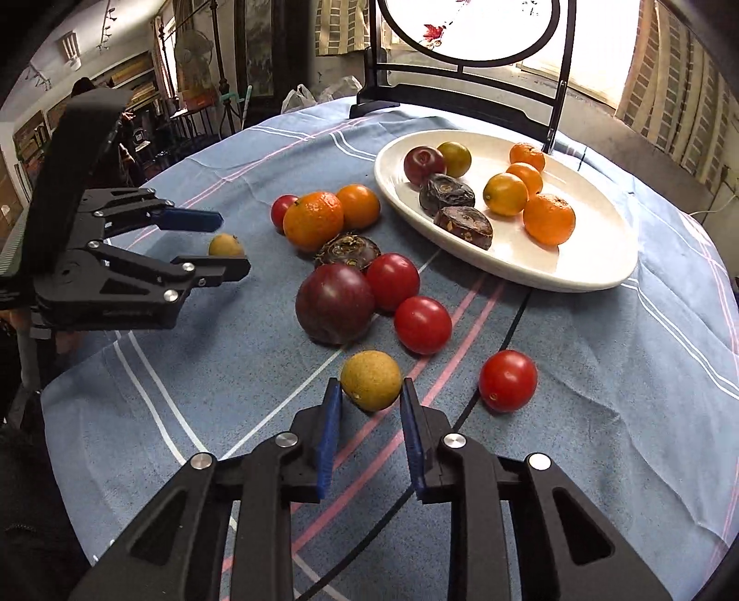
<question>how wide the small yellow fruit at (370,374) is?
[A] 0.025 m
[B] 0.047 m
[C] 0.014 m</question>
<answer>A</answer>
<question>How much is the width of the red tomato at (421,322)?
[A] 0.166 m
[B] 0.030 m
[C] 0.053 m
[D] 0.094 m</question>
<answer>B</answer>
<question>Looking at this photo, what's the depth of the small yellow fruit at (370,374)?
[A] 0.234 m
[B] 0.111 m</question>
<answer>B</answer>
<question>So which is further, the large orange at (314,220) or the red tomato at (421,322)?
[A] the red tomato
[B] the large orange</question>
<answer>B</answer>
